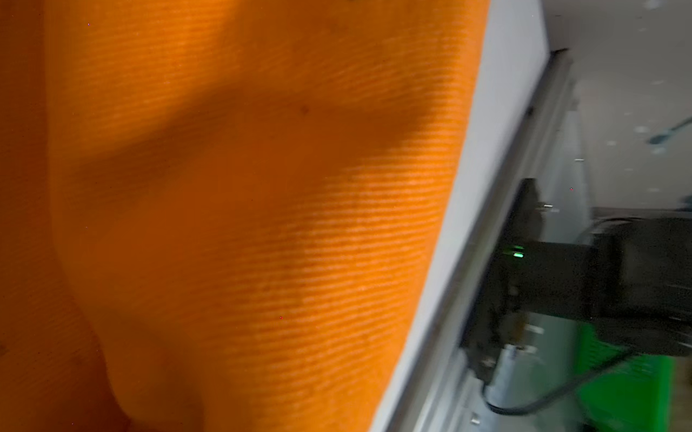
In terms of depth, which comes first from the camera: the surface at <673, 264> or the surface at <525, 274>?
the surface at <673, 264>
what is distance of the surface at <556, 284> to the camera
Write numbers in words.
three hundred thirty-seven millimetres
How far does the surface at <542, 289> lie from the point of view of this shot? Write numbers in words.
three hundred forty-two millimetres
